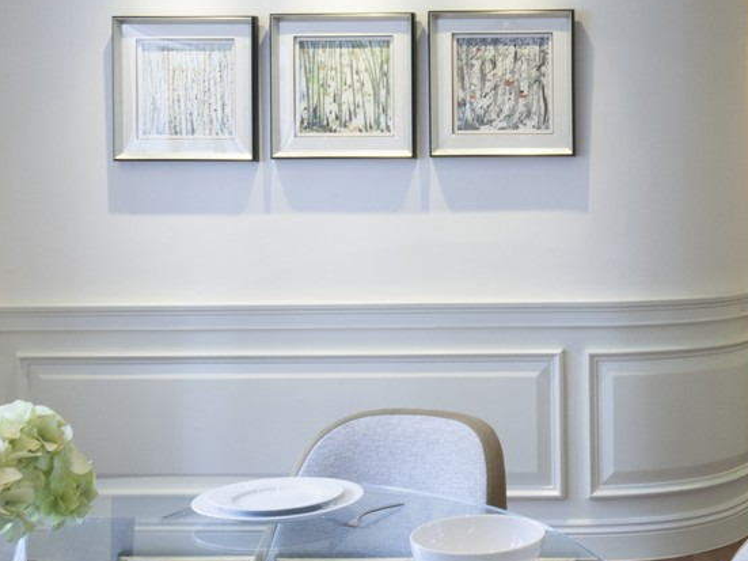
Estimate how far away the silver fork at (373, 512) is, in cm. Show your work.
Endpoints: (341, 527), (405, 503)
Actual span: about 12.0 cm
Apparent span = sqrt((405 - 341)^2 + (527 - 503)^2) = 68 px
Focal length: about 1100 px
Distance = focal length * actual span / apparent span = 1100 * 12.0 / 68 = 194.1 cm
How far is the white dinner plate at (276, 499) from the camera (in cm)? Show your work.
Endpoints: (190, 506), (363, 491)
Actual span: about 31.2 cm
Apparent span = sqrt((363 - 190)^2 + (506 - 491)^2) = 174 px
Distance = focal length * actual span / apparent span = 1100 * 31.2 / 174 = 197.2 cm
